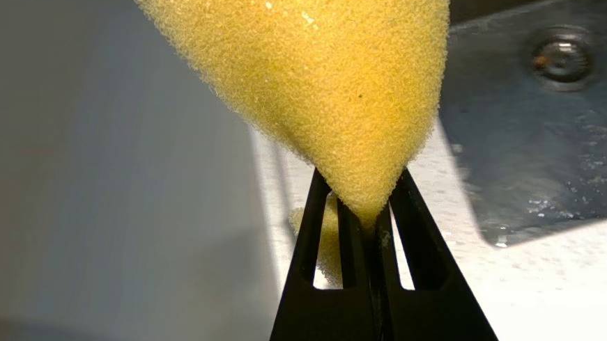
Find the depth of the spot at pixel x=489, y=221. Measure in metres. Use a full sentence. The camera is separated from the spot at pixel x=489, y=221 by 0.593 m.
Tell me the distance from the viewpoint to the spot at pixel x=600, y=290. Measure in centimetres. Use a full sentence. The distance from the camera to the spot at pixel x=600, y=290 is 34.1 cm.
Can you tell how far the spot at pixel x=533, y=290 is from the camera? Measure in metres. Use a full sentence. The spot at pixel x=533, y=290 lies at roughly 0.350 m from the camera.
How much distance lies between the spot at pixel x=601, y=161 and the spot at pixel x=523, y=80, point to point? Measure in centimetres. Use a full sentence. The spot at pixel x=601, y=161 and the spot at pixel x=523, y=80 sit about 15.9 cm from each other.
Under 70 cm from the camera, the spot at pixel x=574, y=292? Yes
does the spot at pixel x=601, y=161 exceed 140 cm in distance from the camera No
